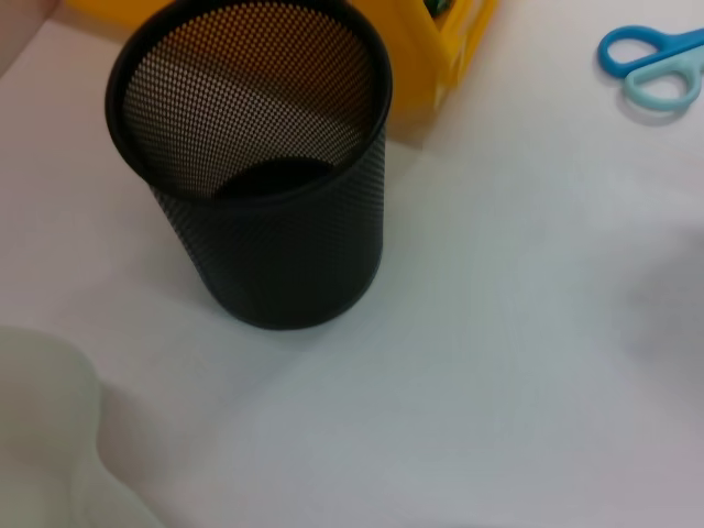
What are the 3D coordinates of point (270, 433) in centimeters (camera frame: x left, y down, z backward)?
(2.8, 6.3, -25.3)

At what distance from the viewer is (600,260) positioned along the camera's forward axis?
0.278 metres

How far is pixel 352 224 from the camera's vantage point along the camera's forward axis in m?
0.220

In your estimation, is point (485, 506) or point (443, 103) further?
point (443, 103)

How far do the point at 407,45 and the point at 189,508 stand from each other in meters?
0.188

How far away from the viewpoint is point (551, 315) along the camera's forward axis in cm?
26.9

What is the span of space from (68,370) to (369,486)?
11.1cm

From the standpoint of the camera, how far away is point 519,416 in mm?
252

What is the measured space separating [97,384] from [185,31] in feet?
0.381

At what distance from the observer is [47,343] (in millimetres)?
220

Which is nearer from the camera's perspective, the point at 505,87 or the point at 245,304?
the point at 245,304

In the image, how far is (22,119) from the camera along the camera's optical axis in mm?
322

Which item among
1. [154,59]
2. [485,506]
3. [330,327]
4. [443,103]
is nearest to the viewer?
[154,59]

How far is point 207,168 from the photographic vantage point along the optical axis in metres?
0.271

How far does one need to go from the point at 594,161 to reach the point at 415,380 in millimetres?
129

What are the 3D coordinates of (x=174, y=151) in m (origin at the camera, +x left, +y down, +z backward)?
(0.062, -0.042, -0.244)

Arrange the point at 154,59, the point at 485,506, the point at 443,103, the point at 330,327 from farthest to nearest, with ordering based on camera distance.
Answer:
the point at 443,103
the point at 330,327
the point at 485,506
the point at 154,59

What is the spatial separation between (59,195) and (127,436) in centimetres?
11.6

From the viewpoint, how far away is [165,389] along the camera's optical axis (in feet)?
0.859

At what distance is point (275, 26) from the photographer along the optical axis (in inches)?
8.84

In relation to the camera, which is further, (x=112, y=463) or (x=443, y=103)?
(x=443, y=103)

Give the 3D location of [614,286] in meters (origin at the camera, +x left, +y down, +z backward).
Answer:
(-0.109, 0.008, -0.273)

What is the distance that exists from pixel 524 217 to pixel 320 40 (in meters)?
0.120
